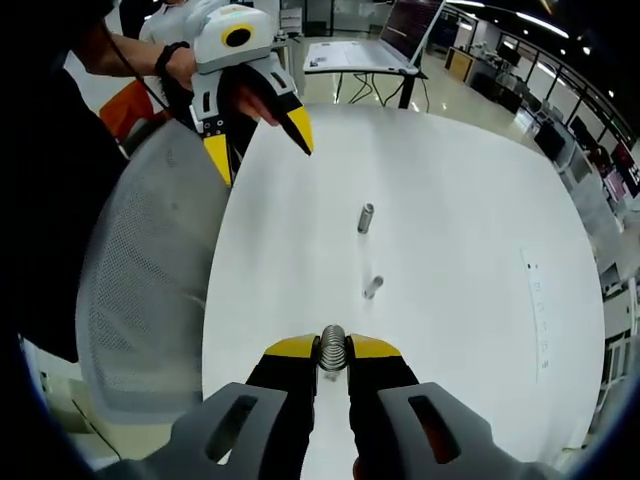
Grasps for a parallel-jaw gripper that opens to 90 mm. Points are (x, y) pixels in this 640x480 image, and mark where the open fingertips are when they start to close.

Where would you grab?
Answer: [[352, 217], [377, 224]]

